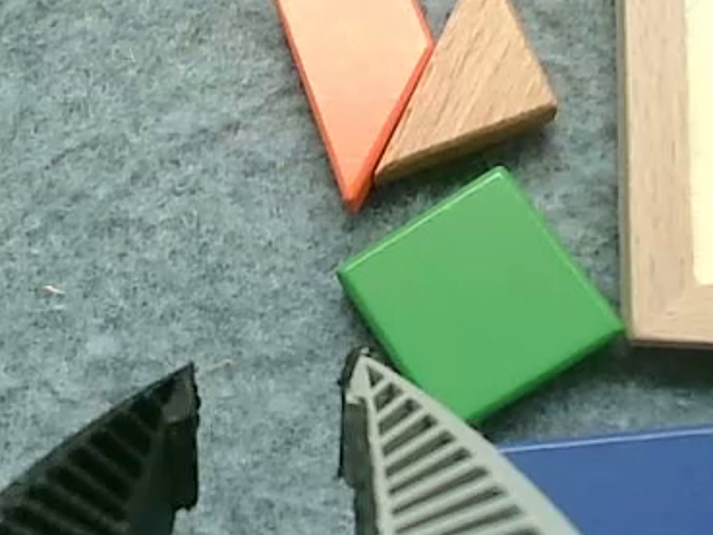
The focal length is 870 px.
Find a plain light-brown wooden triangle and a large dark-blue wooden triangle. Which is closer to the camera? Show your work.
Plain light-brown wooden triangle: at (468, 91), depth ≈ 15.8 cm
Large dark-blue wooden triangle: at (671, 506), depth ≈ 13.5 cm
Comparison: 13.5 < 15.8
Closer: large dark-blue wooden triangle
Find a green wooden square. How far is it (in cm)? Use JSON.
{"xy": [478, 294], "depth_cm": 14.9}
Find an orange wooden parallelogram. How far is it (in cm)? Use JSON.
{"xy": [352, 22], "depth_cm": 16.6}
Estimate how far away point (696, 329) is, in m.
0.141
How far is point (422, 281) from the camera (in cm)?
15.2
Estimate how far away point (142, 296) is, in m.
0.173
